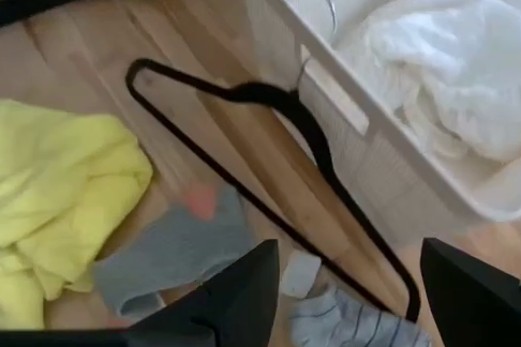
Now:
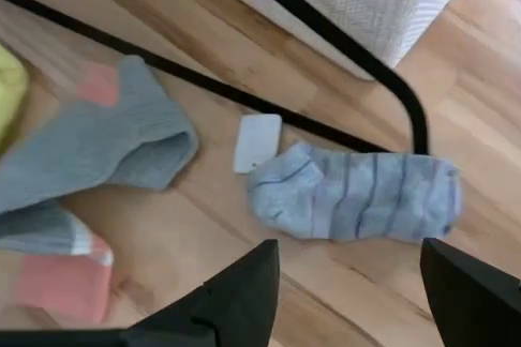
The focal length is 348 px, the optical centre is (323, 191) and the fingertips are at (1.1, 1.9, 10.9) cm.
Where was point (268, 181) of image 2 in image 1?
[305, 315]
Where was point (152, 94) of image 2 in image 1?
[237, 220]
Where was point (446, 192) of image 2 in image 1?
out of view
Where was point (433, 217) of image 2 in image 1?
out of view
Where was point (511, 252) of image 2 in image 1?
out of view
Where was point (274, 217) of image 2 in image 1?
[304, 343]
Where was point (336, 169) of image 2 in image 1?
[351, 317]
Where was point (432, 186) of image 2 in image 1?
out of view
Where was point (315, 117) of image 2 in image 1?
[345, 266]
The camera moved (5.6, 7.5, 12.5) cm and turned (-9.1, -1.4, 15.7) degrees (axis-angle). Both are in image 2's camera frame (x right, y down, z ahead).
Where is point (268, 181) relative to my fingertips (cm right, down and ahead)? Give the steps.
In image 1: (305, 315)
Lens distortion: small
Without the rotation = (305, 315) rotated by (9.1, 1.4, -15.7) degrees = (339, 255)
Disparity in y = 255 - 181 = 74 px
Pixels from centre = 255 - 191 = 64 px
Depth = (focal length · move down - pixels from centre · move ahead) / disparity = (348 · 7.5 - 64 · 12.5) / 74 = (2610 - 800) / 74 = 1810 / 74 = 24.5 cm
Right of the camera = (x - centre x) · depth / focal length = (268 - 323) · 24.5 / 348 = -3.9 cm
Down from the camera = (y - centre y) · depth / focal length = (181 - 191) · 24.5 / 348 = -0.7 cm
From the fingertips = (right, down, depth) - fingertips = (-3.9, -0.7, 24.5) - (1.1, 1.9, 10.9) = (-5.0, -2.6, 13.6) cm
Between the fingers? no
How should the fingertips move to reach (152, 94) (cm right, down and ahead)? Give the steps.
In image 1: (237, 220)
Lens distortion: small
Without the rotation = (237, 220) rotated by (9.1, 1.4, -15.7) degrees = (250, 186)
Disparity in x = 250 - 152 = 98 px
Pixels from centre = 250 - 323 = -73 px
Depth = (focal length · move right - pixels from centre · move ahead) / disparity = (348 · 5.6 - (-73) · 12.5) / 98 = (1948.8 - (-912.5)) / 98 = 2861.3 / 98 = 29.2 cm
Right of the camera ≈ -14.5 cm
Down from the camera ≈ -8.2 cm
From the fingertips = (right, down, depth) - fingertips = (-14.5, -8.2, 29.2) - (1.1, 1.9, 10.9) = (-15.6, -10.1, 18.3) cm
Between the fingers? no
